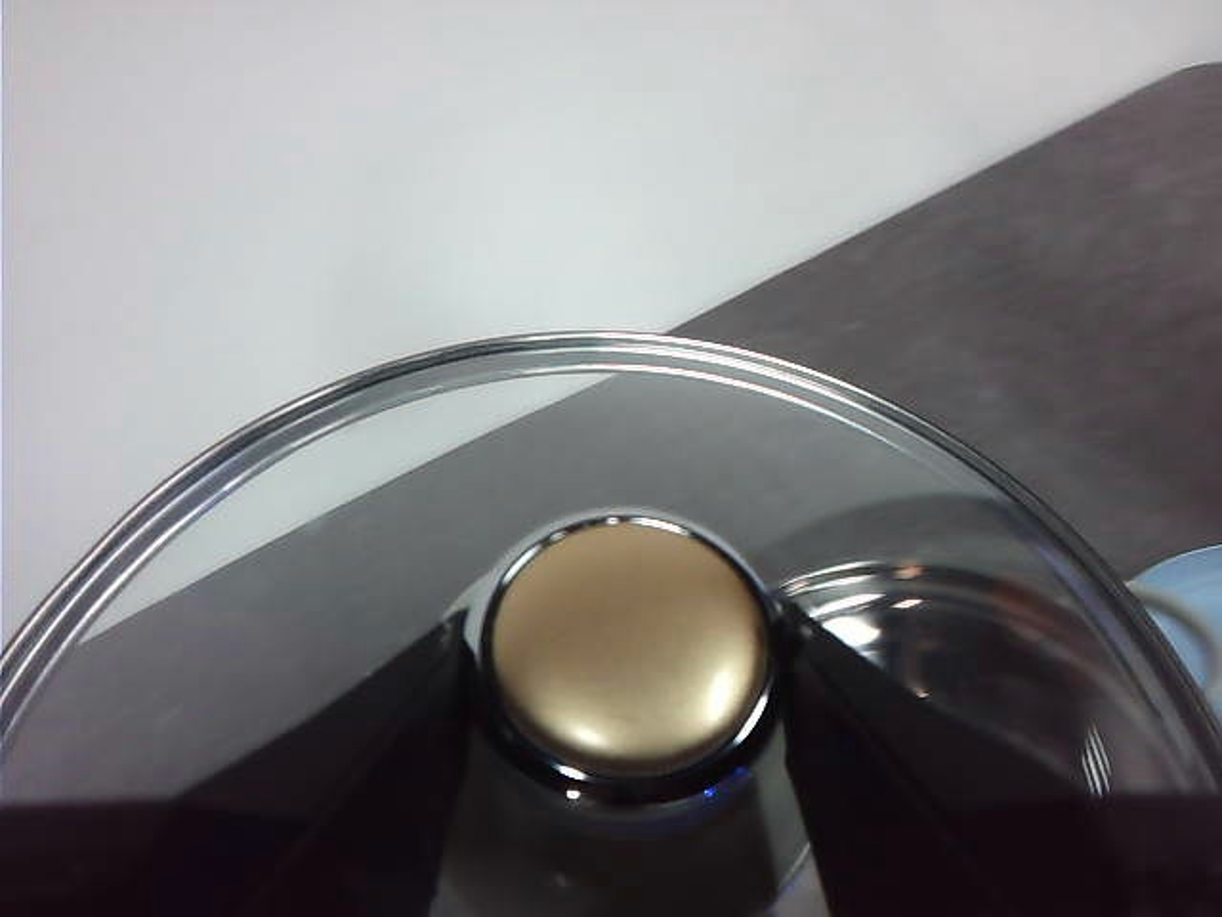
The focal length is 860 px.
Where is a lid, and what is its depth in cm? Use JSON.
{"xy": [558, 621], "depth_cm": 11.3}
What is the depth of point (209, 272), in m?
0.615
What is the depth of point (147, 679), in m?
0.512
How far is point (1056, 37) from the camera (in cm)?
84.9
